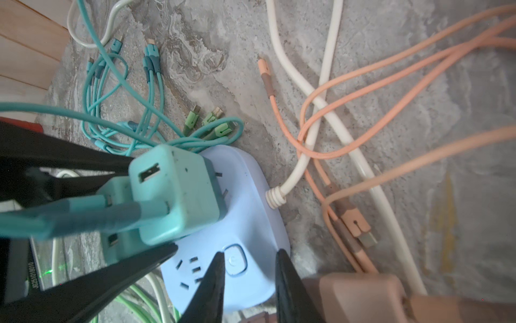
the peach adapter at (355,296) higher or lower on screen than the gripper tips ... lower
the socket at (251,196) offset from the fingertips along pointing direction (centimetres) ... 2.7
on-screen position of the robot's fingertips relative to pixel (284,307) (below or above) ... above
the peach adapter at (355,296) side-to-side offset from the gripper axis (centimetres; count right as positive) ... 5.0
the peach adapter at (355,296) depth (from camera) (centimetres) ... 8.0
